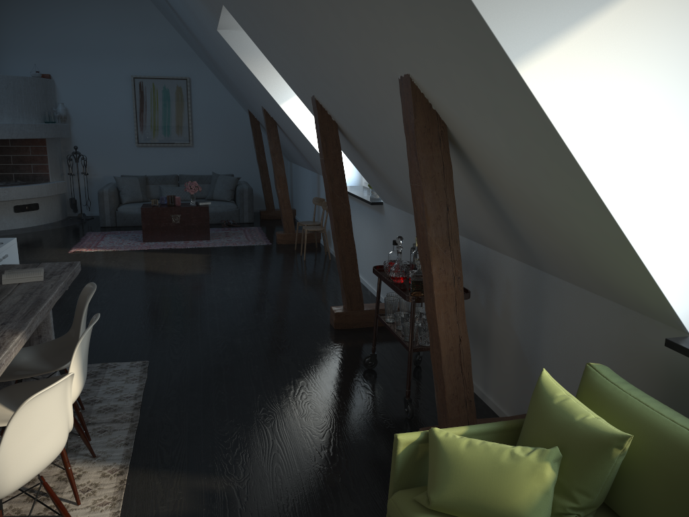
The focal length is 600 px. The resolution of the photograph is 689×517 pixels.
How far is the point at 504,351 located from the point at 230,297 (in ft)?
10.3

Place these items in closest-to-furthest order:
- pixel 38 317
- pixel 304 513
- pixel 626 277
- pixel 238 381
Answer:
pixel 626 277
pixel 304 513
pixel 38 317
pixel 238 381

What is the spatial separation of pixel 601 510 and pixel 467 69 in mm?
1511

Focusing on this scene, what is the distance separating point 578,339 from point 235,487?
173cm

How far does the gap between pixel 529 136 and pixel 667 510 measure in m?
1.20

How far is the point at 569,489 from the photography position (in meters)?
1.84

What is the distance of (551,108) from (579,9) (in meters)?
0.29

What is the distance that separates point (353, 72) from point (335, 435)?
1.96 meters

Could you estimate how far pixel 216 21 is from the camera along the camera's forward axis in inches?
227

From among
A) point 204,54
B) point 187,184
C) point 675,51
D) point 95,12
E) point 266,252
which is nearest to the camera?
point 675,51

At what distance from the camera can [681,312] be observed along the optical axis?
2075 millimetres

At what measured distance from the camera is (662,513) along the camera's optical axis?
1.71 meters

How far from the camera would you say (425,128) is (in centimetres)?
255

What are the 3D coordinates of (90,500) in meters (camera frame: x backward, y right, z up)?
(-2.68, -1.14, -1.09)

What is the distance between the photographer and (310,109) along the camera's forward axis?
5074mm

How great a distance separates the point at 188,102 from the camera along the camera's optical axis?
34.6 ft

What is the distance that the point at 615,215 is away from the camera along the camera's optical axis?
193 centimetres

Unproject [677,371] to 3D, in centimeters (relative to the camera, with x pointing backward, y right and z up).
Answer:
(-217, 121, -41)

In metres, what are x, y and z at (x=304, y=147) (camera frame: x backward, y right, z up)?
(-7.48, -0.50, 1.39)

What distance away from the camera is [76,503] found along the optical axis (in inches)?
105

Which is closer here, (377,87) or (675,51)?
(675,51)

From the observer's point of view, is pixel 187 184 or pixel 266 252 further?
pixel 187 184
